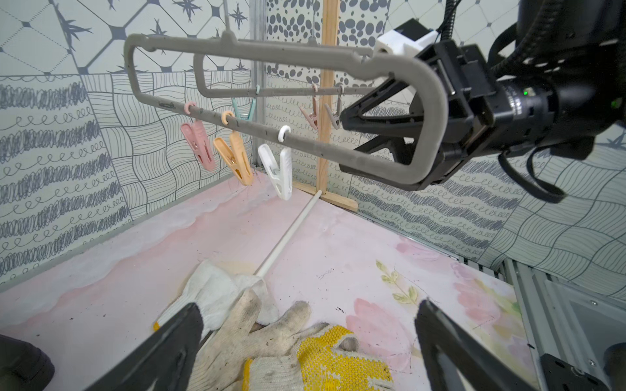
Question: Sideways and up-down adjustment to point the claw at the yellow-dotted glove at <338, 365>?
Answer: right 3.7 centimeters, then down 21.6 centimeters

Question: Must the end effector translate rightward to align with the white glove at <213, 294>? True or false?
Answer: false

Question: Robot, how far forward along the approach axis is the yellow-dotted glove at <338, 365> from your fingertips?
Answer: 8.8 centimeters

Question: Tell me the sideways distance I'd have to cover to line up with the dirty cream glove at <236, 331>.
Answer: left 9.2 centimeters

Question: The dirty cream glove at <236, 331>: still ahead of the fingertips after they advance 20 centimeters in the direction they face? True or false?
Answer: false

Question: In gripper-forward terms, how far away is the white glove at <213, 294> from the tips?
Answer: 15.8 centimeters

